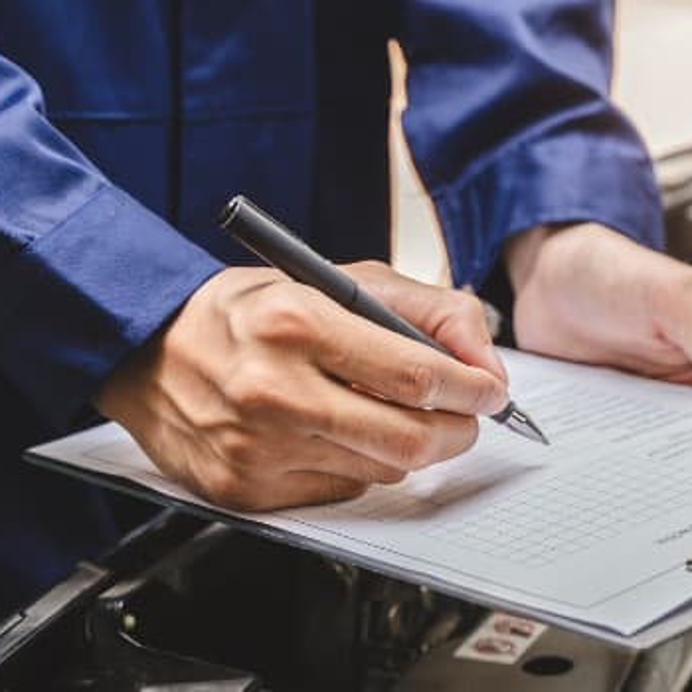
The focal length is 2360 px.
How far away from the viewer does the pen at x=337, y=287 sit?
[A] 138.5 cm
[B] 227.9 cm
[C] 84.2 cm
[D] 374.8 cm

C

What would you say the width of the pen at x=337, y=287 is (centimetres)?

0.9 cm

What's the physical length of the pen at x=337, y=287?
[A] 13.9 cm
[B] 1.5 cm
[C] 6.7 cm
[D] 3.2 cm

A

How much distance lies between the pen at x=337, y=287 and the white paper at x=588, y=495, point to point?
[A] 21.1 cm
[B] 38.3 cm
[C] 11.6 cm

C

